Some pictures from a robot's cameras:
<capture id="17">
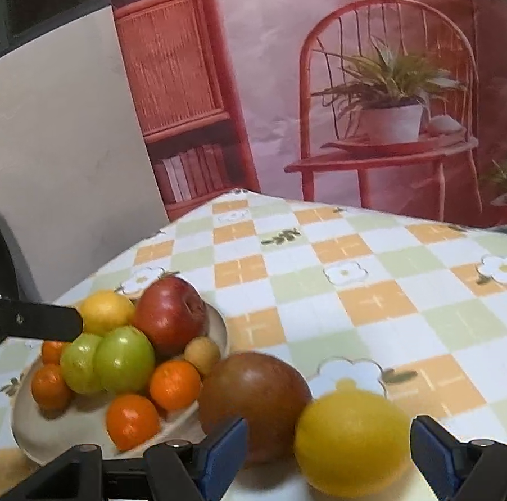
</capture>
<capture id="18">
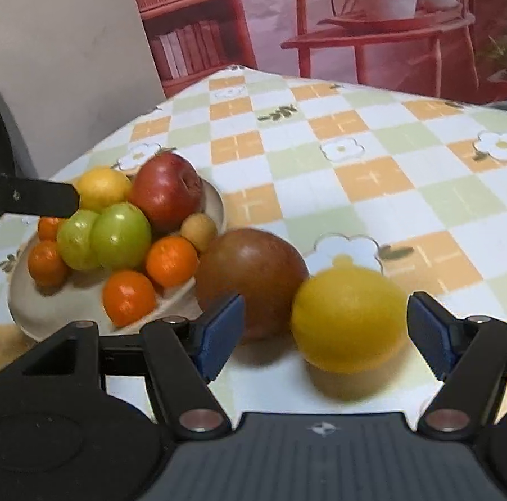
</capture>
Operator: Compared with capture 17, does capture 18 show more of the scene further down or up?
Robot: Down
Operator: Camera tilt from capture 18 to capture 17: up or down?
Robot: Up
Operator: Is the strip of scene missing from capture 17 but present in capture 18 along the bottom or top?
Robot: Bottom
